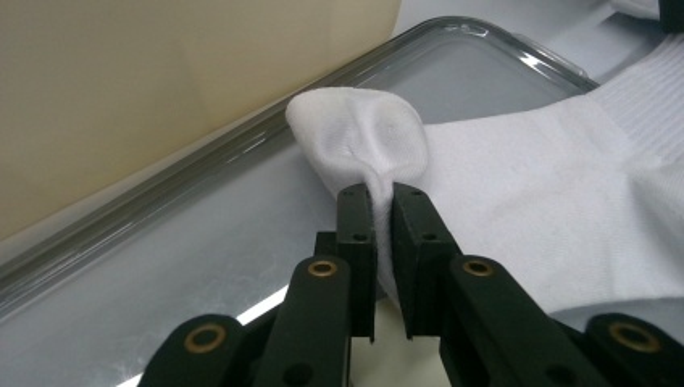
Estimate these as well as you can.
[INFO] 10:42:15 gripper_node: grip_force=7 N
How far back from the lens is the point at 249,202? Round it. 13 cm
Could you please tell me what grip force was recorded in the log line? It was 7 N.
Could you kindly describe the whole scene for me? A dark gripper with two jaws is pinching a white sock near one end. The sock lies over a clear, shiny tray with rounded corners. A plain cream-coloured surface fills the upper left of the view.
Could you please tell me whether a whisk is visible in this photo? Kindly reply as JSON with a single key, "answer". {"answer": "no"}
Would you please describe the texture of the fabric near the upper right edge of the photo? The fabric there has a ribbed texture, with fine parallel lines.
